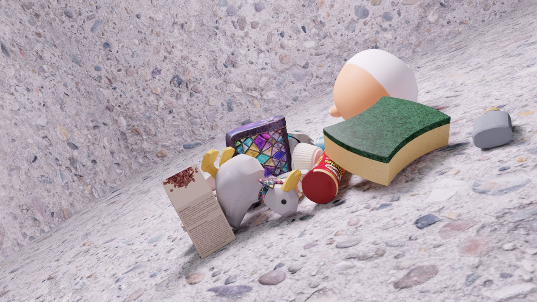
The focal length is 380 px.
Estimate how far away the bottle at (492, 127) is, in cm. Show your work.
Edge pixels: (491, 107), (491, 147)
Real size across the view ~ 8.9 cm
Size in pixels = 147 - 107 = 40 px
Distance from the camera = focal length * real size / size in pixels = 380 * 8.9 / 40 = 84.5 cm
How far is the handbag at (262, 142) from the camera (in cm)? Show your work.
Edge pixels: (226, 145), (289, 145)
Real size across the view ~ 19.0 cm
Size in pixels = 289 - 226 = 63 px
Distance from the camera = focal length * real size / size in pixels = 380 * 19.0 / 63 = 114.6 cm
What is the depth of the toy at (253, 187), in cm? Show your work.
Edge pixels: (202, 171), (300, 171)
Real size across the view ~ 24.8 cm
Size in pixels = 300 - 202 = 98 px
Distance from the camera = focal length * real size / size in pixels = 380 * 24.8 / 98 = 96.2 cm
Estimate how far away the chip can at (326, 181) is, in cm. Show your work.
Edge pixels: (338, 165), (309, 199)
Real size across the view ~ 11.5 cm
Size in pixels = sqrt((338 - 309)**2 + (199 - 165)**2) = 45 px
Distance from the camera = focal length * real size / size in pixels = 380 * 11.5 / 45 = 97.1 cm
